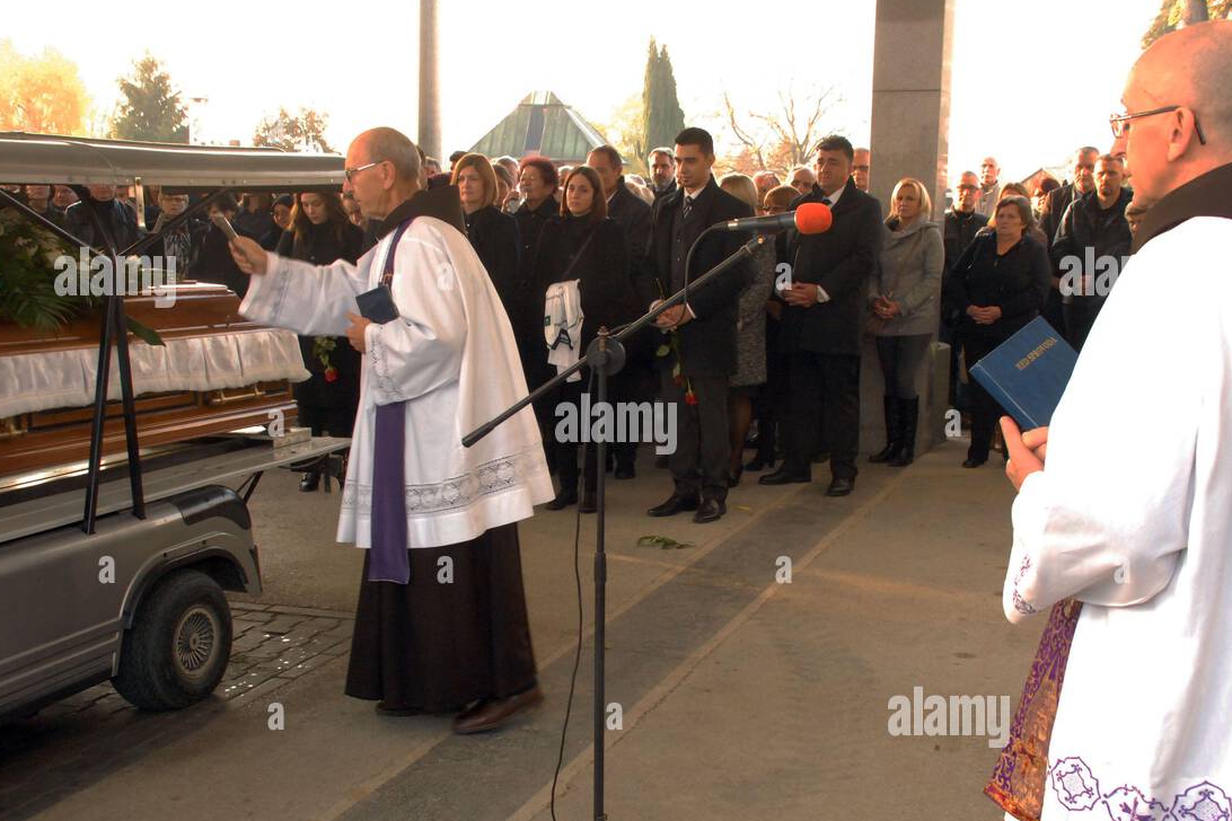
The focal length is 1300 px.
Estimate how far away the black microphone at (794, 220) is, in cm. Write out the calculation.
Edge pixels: (709, 227), (831, 227)
Real span parallel to the image plane ~ 28.3 cm
Span in pixels = 831 - 709 = 122 px
Depth = focal length * real span / span in pixels = 1300 * 28.3 / 122 = 301.6 cm
